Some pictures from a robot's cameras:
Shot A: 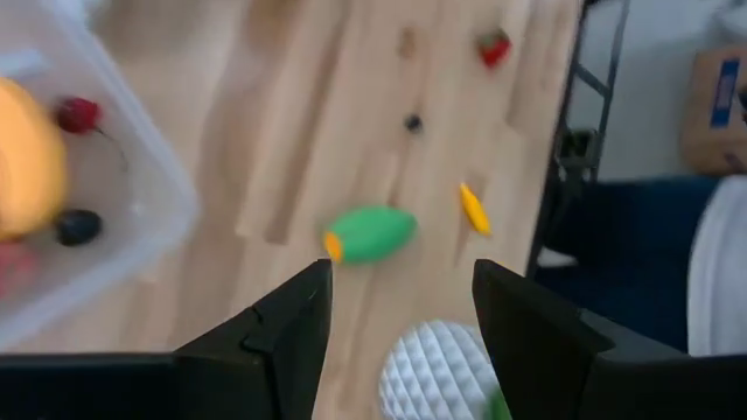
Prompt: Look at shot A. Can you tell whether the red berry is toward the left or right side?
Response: left

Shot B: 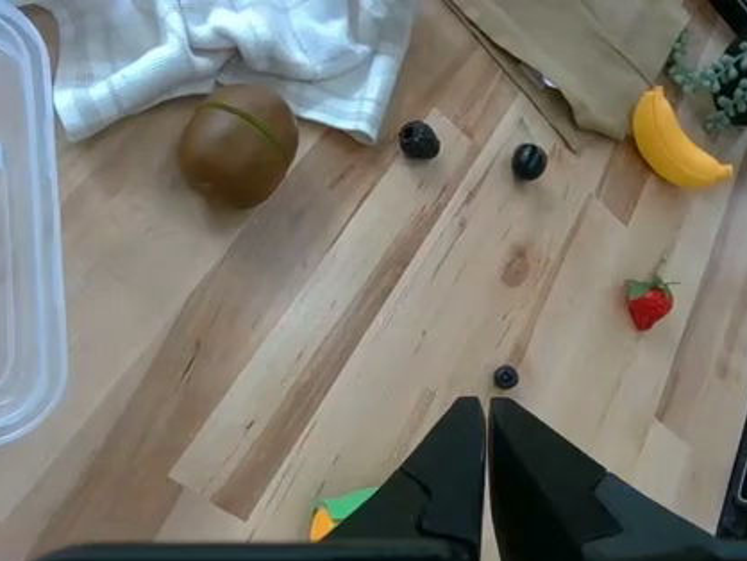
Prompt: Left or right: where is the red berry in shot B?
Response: right

